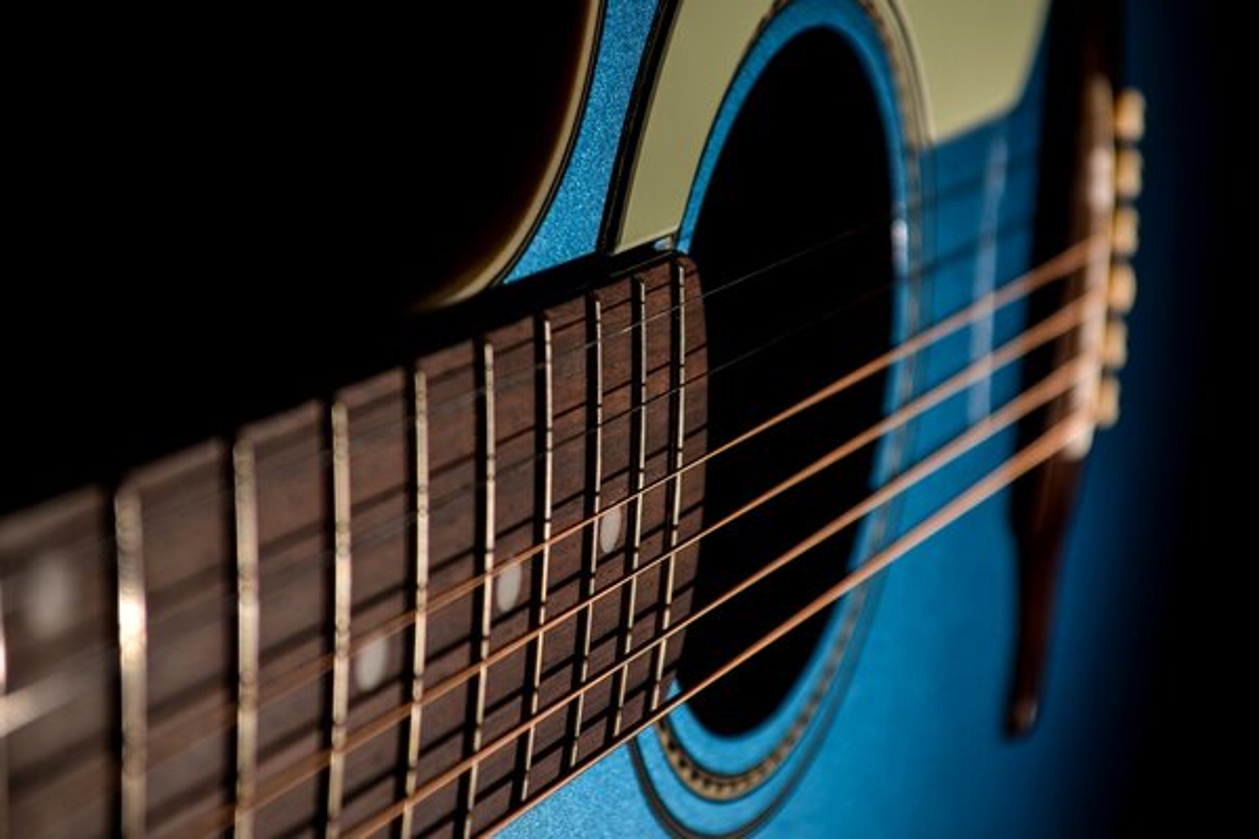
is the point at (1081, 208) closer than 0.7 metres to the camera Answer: yes
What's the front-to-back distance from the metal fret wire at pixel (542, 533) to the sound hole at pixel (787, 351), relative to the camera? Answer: about 0.064 metres
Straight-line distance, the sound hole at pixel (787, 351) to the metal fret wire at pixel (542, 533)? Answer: about 0.076 metres
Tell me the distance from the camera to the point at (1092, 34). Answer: about 0.356 metres
